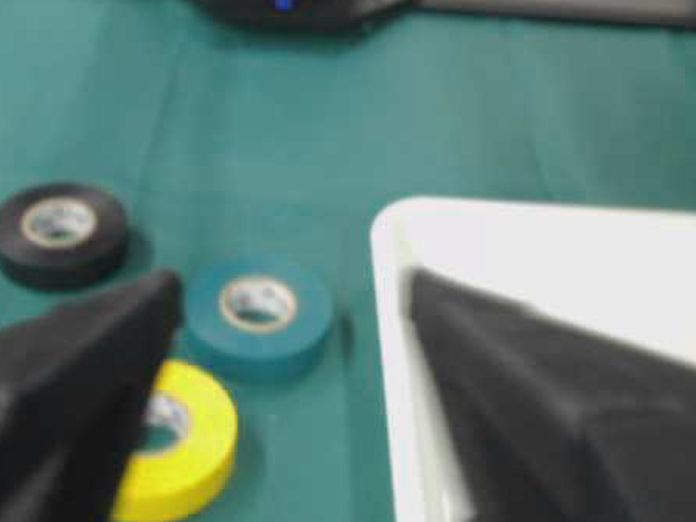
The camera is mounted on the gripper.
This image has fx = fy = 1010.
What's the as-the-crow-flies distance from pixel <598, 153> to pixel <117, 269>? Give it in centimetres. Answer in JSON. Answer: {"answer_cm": 32.6}
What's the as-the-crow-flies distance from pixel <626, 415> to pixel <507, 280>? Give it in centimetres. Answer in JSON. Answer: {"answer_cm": 45.7}
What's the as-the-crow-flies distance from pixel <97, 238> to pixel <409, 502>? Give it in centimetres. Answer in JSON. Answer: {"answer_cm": 22.9}
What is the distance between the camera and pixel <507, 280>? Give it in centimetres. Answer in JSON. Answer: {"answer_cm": 54.4}
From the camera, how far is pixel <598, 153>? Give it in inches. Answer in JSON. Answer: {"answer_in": 26.2}
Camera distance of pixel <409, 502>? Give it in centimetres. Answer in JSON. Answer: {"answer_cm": 38.0}
